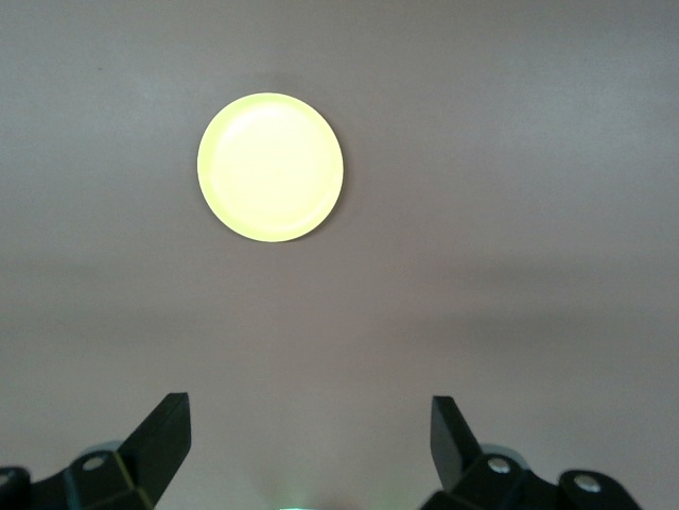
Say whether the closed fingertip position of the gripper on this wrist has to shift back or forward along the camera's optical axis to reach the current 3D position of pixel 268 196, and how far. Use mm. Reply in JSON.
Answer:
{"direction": "forward", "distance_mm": 375}

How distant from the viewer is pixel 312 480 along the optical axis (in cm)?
63.6

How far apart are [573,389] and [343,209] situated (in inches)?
16.75

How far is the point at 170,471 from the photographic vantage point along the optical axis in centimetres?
13.1

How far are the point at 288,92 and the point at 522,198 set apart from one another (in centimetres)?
33.3

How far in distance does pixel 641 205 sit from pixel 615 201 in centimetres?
3.5

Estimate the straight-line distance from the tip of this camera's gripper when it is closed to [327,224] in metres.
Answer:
0.400

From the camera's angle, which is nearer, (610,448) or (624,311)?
(624,311)

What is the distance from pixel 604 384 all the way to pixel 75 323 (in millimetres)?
771

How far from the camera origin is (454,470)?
0.119 m

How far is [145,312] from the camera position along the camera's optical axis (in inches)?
22.88

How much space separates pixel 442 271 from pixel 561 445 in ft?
1.092

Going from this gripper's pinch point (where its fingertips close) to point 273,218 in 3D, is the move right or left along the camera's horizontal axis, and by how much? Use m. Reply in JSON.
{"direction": "left", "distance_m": 0.081}

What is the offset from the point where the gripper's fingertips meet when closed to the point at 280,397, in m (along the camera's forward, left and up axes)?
(0.442, 0.080, -0.149)

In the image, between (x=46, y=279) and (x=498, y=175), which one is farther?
(x=46, y=279)

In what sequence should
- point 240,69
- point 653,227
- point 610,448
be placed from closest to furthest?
point 240,69 → point 653,227 → point 610,448

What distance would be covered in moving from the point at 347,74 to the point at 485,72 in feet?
0.562

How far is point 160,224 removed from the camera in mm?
554

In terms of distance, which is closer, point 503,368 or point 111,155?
point 111,155

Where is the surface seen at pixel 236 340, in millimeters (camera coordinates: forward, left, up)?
(588, 152, -120)

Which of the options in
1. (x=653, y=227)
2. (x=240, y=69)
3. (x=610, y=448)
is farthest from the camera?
(x=610, y=448)

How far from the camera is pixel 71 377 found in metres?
0.605

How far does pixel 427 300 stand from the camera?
570mm

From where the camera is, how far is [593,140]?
52.2cm

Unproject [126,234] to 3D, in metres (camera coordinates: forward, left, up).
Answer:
(0.557, 0.294, 0.030)

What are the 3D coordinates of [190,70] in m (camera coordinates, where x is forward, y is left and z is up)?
(0.512, 0.191, 0.233)

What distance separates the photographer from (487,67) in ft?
1.659
